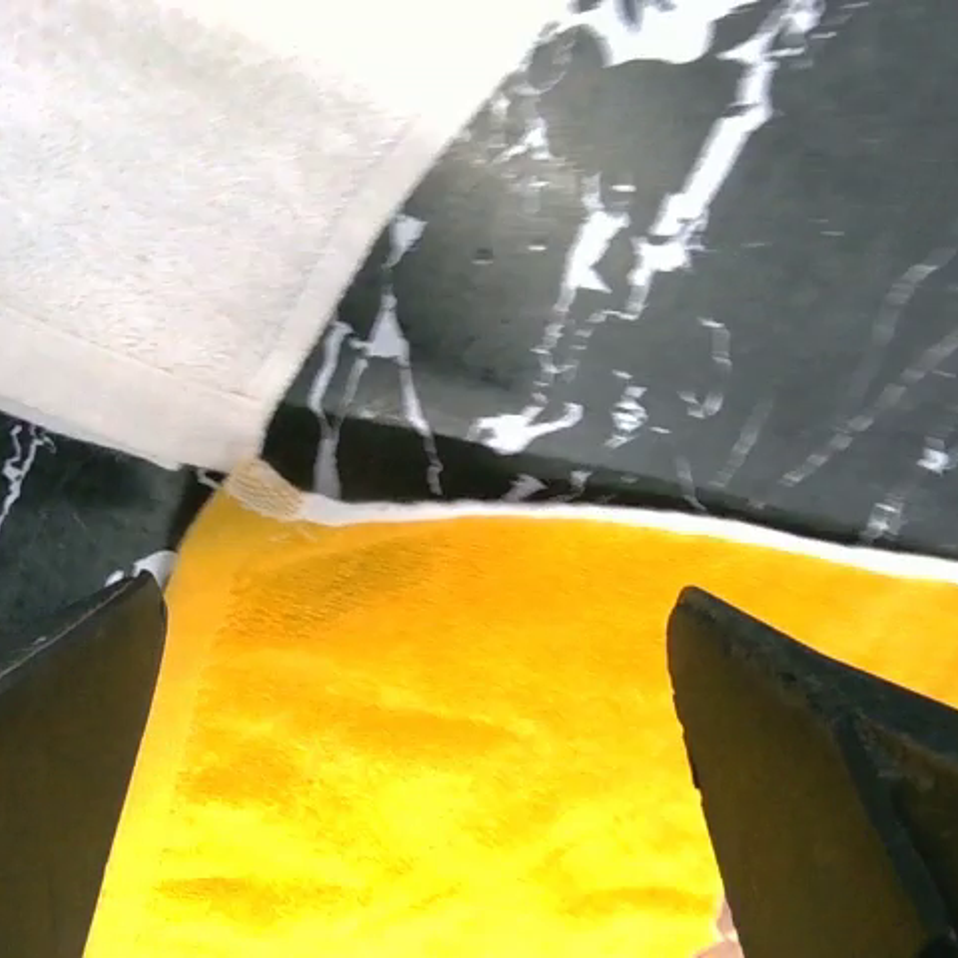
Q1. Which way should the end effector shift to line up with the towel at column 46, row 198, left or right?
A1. left

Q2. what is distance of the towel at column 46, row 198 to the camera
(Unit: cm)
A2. 13.0 cm

